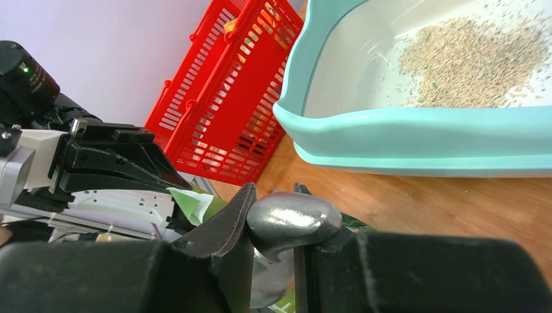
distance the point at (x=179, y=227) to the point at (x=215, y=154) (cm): 18.5
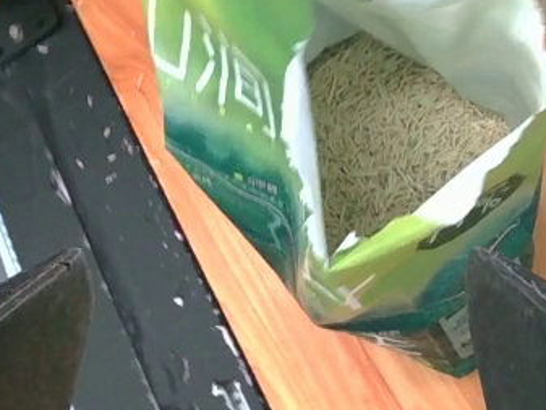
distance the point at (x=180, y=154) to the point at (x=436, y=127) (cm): 13.5
